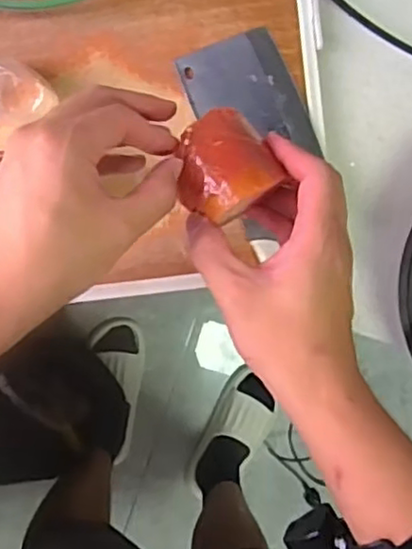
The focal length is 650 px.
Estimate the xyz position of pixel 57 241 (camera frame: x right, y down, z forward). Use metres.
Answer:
(-0.073, -0.016, 0.318)

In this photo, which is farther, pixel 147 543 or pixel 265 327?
pixel 147 543

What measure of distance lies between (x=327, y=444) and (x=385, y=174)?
0.357 metres

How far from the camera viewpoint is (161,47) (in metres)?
0.580

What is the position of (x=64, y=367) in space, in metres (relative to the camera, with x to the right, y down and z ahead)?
(-0.259, 0.168, 1.204)

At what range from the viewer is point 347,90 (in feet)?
2.013

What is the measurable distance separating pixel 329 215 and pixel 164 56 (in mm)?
293

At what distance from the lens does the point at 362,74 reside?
61.4 centimetres

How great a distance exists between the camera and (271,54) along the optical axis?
0.590 meters

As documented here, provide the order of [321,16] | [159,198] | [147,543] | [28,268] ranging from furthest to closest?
[147,543]
[321,16]
[159,198]
[28,268]

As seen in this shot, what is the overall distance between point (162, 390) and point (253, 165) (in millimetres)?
1119

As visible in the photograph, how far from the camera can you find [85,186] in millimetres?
323

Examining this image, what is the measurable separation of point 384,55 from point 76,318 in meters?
0.914

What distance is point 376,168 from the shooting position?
2.073 ft

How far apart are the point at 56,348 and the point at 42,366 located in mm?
39

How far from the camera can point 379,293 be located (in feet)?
2.082

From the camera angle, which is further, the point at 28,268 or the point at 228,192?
the point at 228,192

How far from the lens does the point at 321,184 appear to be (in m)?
0.368

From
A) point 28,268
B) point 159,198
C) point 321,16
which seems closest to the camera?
point 28,268

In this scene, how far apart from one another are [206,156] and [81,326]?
103.3 centimetres

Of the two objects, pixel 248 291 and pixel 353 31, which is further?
pixel 353 31

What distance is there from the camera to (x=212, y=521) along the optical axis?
1.137 m

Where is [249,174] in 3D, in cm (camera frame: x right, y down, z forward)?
(2.5, -5.8, 36.9)
